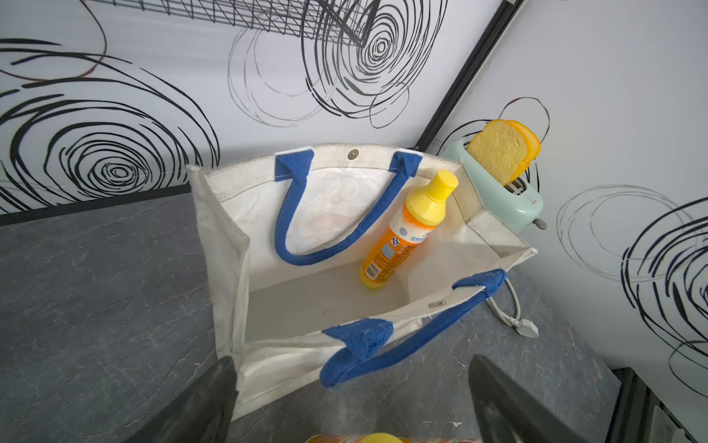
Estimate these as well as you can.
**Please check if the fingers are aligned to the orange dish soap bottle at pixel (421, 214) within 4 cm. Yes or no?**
No.

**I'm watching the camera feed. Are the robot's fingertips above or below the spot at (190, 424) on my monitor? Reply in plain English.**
The robot's fingertips appear above the spot at (190, 424) in the image.

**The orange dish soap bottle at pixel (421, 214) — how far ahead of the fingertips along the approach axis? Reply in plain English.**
To be level with the orange dish soap bottle at pixel (421, 214), the gripper must still advance 21.4 cm.

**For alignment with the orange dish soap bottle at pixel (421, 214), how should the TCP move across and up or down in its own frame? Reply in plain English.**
To center the orange dish soap bottle at pixel (421, 214) on the tool axis, the gripper moves 8.7 cm right and 4.0 cm down.

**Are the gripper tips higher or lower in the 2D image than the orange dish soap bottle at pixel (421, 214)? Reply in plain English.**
The gripper tips are lower in the 2D image.

